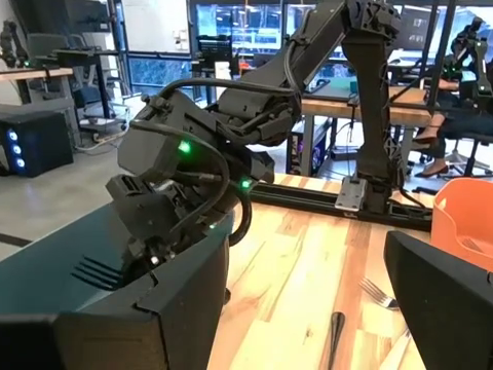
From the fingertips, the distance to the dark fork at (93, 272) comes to 42.7 cm.
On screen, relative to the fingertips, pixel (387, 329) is lower.
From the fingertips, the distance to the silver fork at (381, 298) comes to 41.3 cm.
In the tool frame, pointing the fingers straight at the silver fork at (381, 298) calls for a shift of 13.9 cm right and 25.4 cm down.
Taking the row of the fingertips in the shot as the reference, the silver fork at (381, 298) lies below it.
